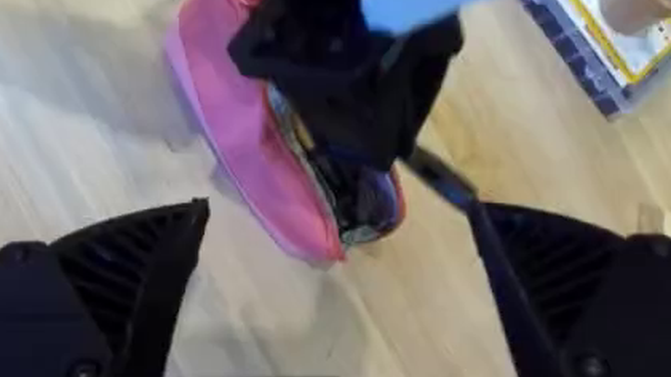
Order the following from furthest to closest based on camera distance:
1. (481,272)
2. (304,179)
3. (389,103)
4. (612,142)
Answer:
(612,142) → (481,272) → (304,179) → (389,103)

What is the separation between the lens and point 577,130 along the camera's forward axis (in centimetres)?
57.0

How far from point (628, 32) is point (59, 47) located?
502 millimetres

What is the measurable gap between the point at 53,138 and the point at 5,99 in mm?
42

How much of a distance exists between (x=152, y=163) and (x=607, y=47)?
1.399 ft

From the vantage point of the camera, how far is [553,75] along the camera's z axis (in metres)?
0.569

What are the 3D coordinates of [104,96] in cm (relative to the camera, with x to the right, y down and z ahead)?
(-17.3, -6.9, 43.5)

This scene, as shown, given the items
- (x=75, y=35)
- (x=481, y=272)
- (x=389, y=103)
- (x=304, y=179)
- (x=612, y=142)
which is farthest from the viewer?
(x=612, y=142)

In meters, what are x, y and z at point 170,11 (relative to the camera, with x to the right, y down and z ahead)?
(-0.131, -0.141, 0.458)

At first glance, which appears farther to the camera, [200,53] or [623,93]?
[623,93]

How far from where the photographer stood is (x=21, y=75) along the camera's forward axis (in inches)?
16.47

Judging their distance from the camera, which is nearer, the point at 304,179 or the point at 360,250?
the point at 304,179

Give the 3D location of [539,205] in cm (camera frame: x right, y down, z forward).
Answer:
(18.9, 1.5, 54.5)

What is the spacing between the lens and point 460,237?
0.515 metres

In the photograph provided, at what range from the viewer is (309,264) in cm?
46.9

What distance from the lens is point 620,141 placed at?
585 mm

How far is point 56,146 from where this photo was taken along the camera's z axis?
42.0cm

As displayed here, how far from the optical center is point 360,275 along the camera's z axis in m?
0.481

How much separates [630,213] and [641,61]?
0.148 m

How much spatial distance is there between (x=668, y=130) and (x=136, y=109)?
1.720 feet

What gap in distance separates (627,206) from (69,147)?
0.506 metres

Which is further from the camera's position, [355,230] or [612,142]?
[612,142]

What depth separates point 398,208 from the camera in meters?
0.414
